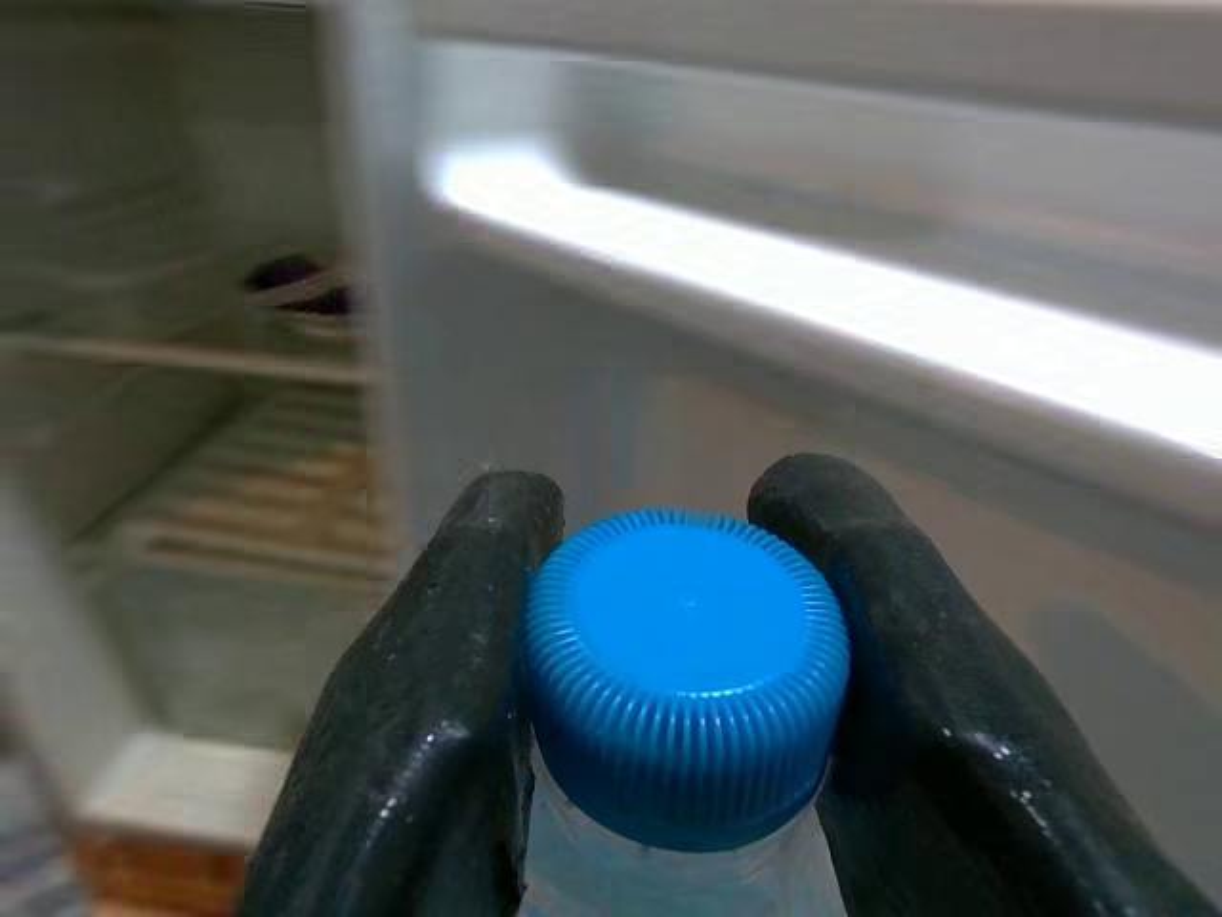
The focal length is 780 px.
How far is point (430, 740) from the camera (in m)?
0.056
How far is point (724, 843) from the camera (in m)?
0.064
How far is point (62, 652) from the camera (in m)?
0.609
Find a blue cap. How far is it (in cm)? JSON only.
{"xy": [690, 644], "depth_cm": 6.6}
